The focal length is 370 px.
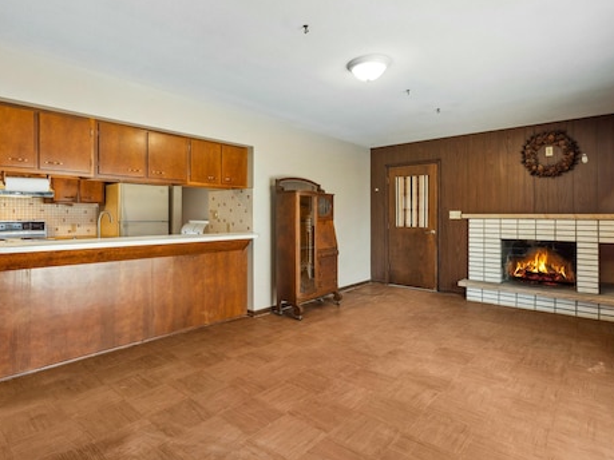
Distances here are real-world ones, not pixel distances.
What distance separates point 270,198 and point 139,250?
184cm

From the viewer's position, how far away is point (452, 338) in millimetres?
3828

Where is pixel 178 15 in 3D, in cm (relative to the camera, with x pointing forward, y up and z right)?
(223, 136, -82)

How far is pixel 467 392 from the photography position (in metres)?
2.70

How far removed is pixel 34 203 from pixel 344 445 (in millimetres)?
5124

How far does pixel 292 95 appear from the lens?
3.79m

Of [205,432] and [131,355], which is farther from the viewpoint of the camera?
[131,355]

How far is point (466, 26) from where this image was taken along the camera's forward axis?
2.44m

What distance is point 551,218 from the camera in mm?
4889

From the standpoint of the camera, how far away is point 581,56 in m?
2.95

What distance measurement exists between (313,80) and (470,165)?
336 centimetres

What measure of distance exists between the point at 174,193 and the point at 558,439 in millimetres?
5472

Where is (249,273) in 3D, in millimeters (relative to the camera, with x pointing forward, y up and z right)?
(4593, -533, -731)

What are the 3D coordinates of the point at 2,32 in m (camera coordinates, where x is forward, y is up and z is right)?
(2.38, 1.37, -2.11)

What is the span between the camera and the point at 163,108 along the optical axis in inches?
142

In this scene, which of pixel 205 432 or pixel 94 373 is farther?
pixel 94 373

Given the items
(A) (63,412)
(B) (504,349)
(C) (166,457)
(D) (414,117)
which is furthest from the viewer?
(D) (414,117)

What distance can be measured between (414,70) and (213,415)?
122 inches

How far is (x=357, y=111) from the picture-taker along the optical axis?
4437 millimetres

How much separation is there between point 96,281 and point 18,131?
138 cm

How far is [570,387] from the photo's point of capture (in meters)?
2.81

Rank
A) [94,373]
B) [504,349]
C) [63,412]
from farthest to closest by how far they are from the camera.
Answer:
[504,349]
[94,373]
[63,412]

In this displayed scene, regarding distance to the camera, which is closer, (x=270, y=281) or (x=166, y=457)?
(x=166, y=457)
